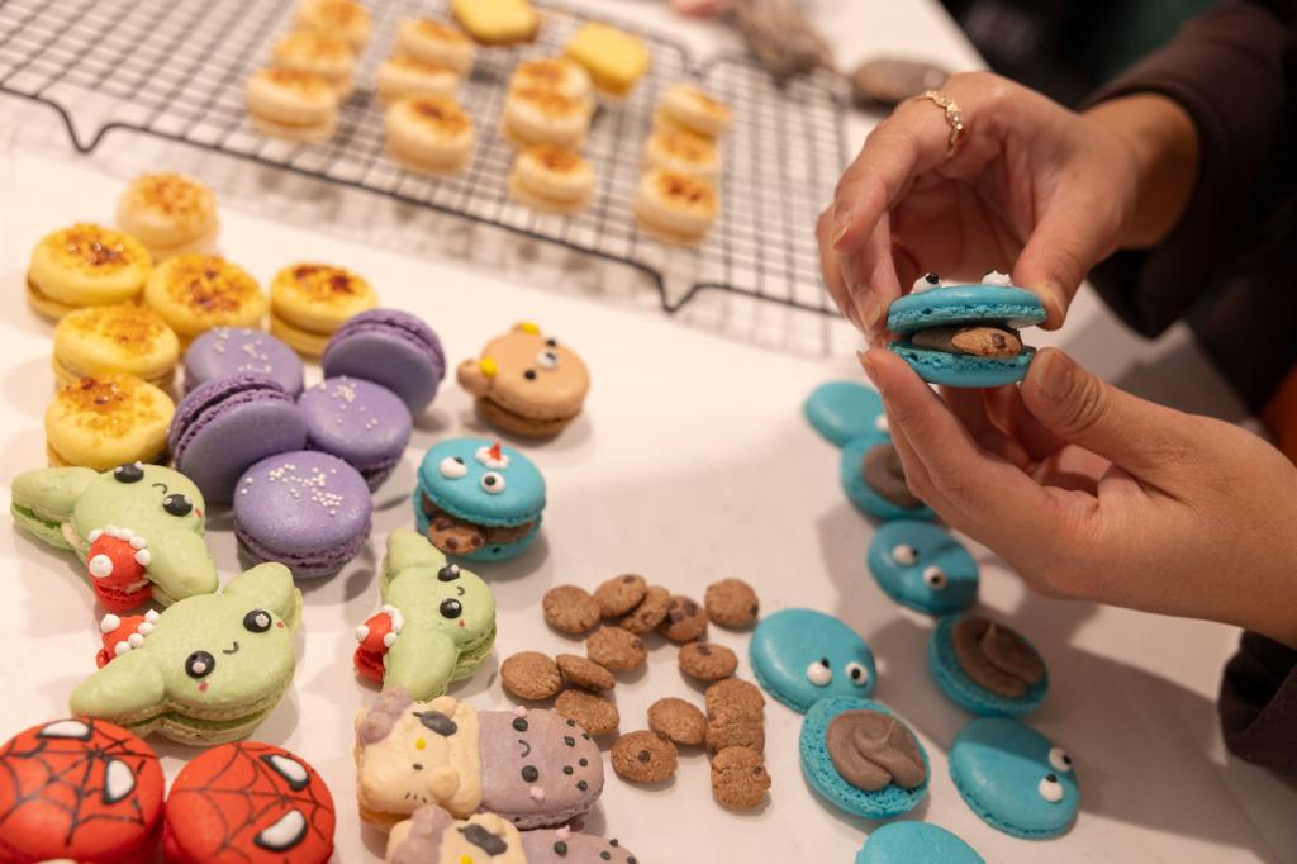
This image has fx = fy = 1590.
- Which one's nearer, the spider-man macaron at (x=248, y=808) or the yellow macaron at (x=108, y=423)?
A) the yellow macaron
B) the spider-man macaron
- B
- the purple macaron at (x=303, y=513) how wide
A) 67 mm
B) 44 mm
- B
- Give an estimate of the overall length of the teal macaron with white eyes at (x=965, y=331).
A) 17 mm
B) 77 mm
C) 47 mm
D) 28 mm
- C
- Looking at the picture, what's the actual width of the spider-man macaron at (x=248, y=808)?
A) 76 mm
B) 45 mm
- B
